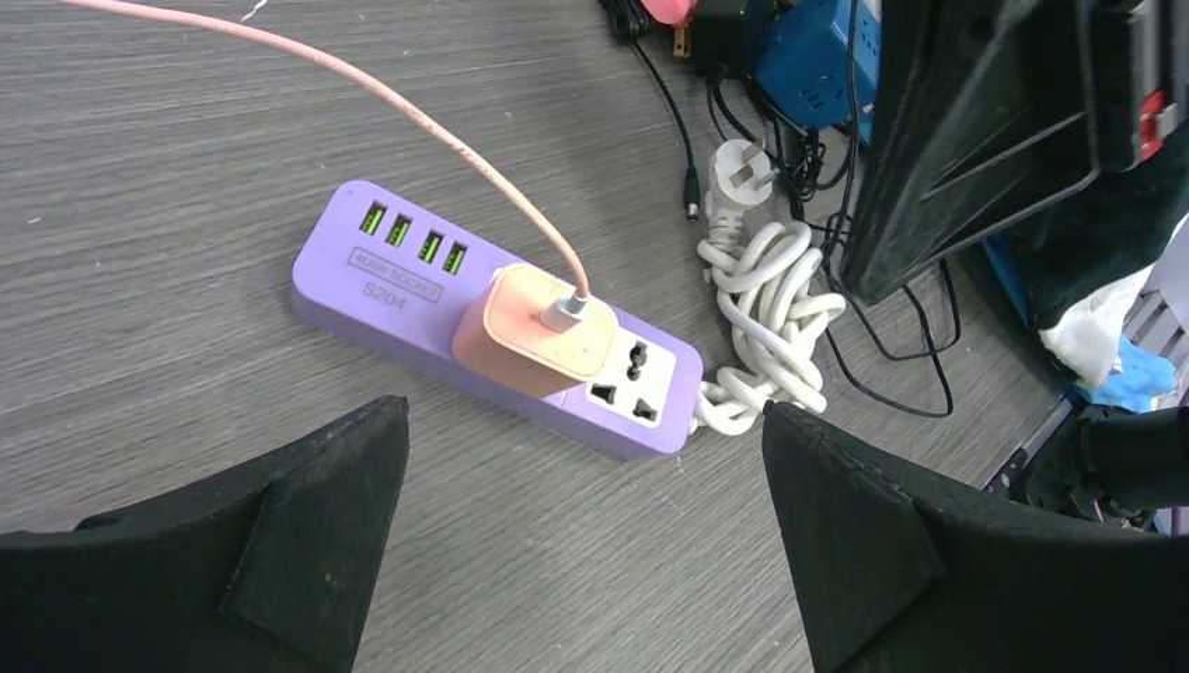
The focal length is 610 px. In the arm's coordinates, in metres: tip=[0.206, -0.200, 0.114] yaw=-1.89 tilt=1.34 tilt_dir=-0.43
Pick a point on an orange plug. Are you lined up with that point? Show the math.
Orange plug: at (534, 358)
Spot straight below the gripper: (467, 487)
Gap right in the picture ≈ -0.004 m
Gap up in the picture ≈ 0.024 m
Picture right, in the arm's axes = (cos(yaw), sin(yaw)) = (cos(-1.89), sin(-1.89)) = (-0.314, -0.949)
Picture up, in the arm's axes = (-sin(yaw), cos(yaw)) = (0.949, -0.314)
Move = gap right * picture right + gap up * picture up = -0.004 * (-0.314, -0.949) + 0.024 * (0.949, -0.314) = (0.024, -0.004) m
Goal = tip + move = (0.206, -0.200) + (0.024, -0.004) = (0.230, -0.204) m
Length of the move = sqrt(0.024^2 + (-0.004)^2) = 0.024 m
Lined up (within 0.02 m)? 0.024 >= 0.02, so no
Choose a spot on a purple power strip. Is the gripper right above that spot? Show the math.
Purple power strip: at (386, 297)
Spot straight below the gripper: (467, 487)
Gap right in the picture ≈ -0.043 m
Gap up in the picture ≈ 0.055 m
Picture right, in the arm's axes = (cos(yaw), sin(yaw)) = (cos(-1.89), sin(-1.89)) = (-0.314, -0.949)
Picture up, in the arm's axes = (-sin(yaw), cos(yaw)) = (0.949, -0.314)
Move = gap right * picture right + gap up * picture up = -0.043 * (-0.314, -0.949) + 0.055 * (0.949, -0.314) = (0.066, 0.024) m
Goal = tip + move = (0.206, -0.200) + (0.066, 0.024) = (0.272, -0.176) m
Length of the move = sqrt(0.066^2 + 0.024^2) = 0.070 m
Lined up (within 0.02 m)? 0.070 >= 0.02, so no
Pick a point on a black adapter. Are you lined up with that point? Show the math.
Black adapter: at (728, 27)
Spot straight below the gripper: (467, 487)
Gap right in the picture ≈ 0.111 m
Gap up in the picture ≈ 0.262 m
Picture right, in the arm's axes = (cos(yaw), sin(yaw)) = (cos(-1.89), sin(-1.89)) = (-0.314, -0.949)
Picture up, in the arm's axes = (-sin(yaw), cos(yaw)) = (0.949, -0.314)
Move = gap right * picture right + gap up * picture up = 0.111 * (-0.314, -0.949) + 0.262 * (0.949, -0.314) = (0.214, -0.188) m
Goal = tip + move = (0.206, -0.200) + (0.214, -0.188) = (0.420, -0.388) m
Length of the move = sqrt(0.214^2 + (-0.188)^2) = 0.285 m
Lined up (within 0.02 m)? 0.285 >= 0.02, so no
